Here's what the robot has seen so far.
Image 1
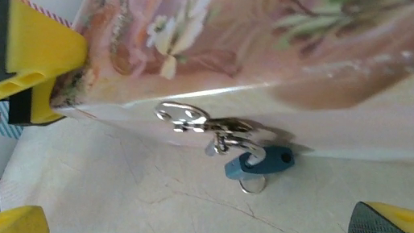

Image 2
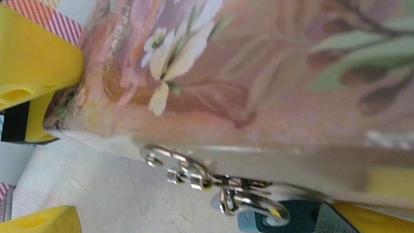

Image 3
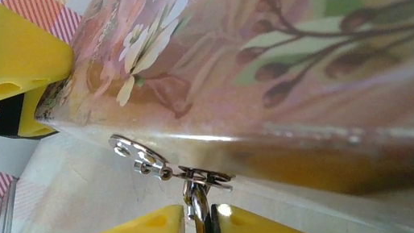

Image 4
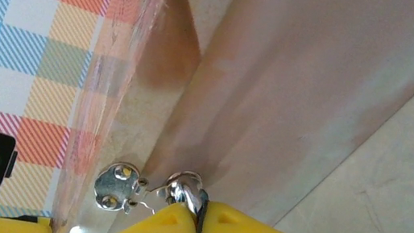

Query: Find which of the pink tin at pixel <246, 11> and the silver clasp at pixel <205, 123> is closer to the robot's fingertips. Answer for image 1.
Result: The silver clasp is the nearer one.
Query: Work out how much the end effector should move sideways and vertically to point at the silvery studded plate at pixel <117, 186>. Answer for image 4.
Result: The move is 1.0 in left and 0.2 in up.
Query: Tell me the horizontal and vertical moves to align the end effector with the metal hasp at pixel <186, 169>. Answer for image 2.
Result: Needs 0.1 in left and 1.0 in up to point at the metal hasp at pixel <186, 169>.
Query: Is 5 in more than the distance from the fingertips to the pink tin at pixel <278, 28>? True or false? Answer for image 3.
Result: true
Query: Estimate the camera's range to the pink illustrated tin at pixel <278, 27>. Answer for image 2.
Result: 2.1 in.
